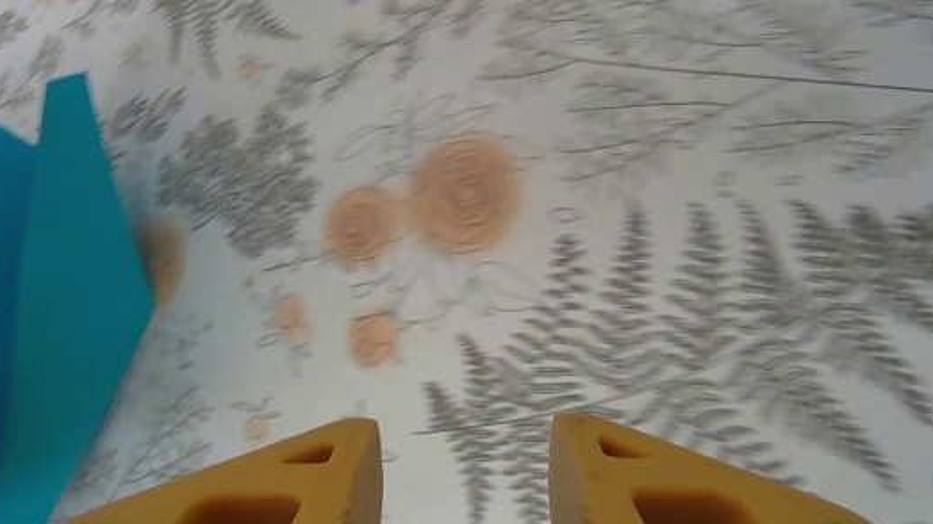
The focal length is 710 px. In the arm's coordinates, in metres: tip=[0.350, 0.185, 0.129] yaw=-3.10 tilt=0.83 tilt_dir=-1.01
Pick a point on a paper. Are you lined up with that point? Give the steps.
Paper: at (15, 307)
Where the gripper would land if it went straight down: (663, 408)
Offset right in the picture ≈ -0.235 m
Offset up in the picture ≈ 0.034 m
Picture right, in the arm's axes = (cos(yaw), sin(yaw)) = (cos(-3.10), sin(-3.10)) = (-0.999, -0.042)
Picture up, in the arm's axes = (-sin(yaw), cos(yaw)) = (0.042, -0.999)
Move = offset right × picture right + offset up × picture up = -0.235 × (-0.999, -0.042) + 0.034 × (0.042, -0.999) = (0.236, -0.024) m
Target = tip + move = (0.350, 0.185) + (0.236, -0.024) = (0.586, 0.161) m
Distance to move = √(0.236² + (-0.024)²) = 0.237 m
Lined up (within 0.02 m)? 0.237 ≥ 0.02, so no
